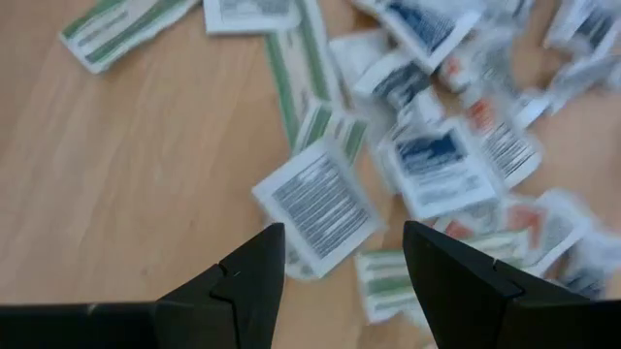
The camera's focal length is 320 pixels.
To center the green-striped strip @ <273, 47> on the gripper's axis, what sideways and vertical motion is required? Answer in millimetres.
The gripper should go 32 millimeters left and 63 millimeters up.
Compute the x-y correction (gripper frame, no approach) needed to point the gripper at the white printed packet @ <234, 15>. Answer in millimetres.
It's 51 millimeters left and 79 millimeters up.
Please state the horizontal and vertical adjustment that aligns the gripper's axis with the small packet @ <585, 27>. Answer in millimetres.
The sideways and vertical offset from the gripper's axis to the small packet @ <585, 27> is 154 millimeters right and 76 millimeters up.
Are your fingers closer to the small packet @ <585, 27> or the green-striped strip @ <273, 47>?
The green-striped strip is nearest.
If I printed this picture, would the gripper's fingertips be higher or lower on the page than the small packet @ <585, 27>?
The gripper's fingertips are lower in the picture.
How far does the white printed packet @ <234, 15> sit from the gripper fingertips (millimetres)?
Roughly 126 millimeters.
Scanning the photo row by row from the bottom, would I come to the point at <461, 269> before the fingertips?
Yes.
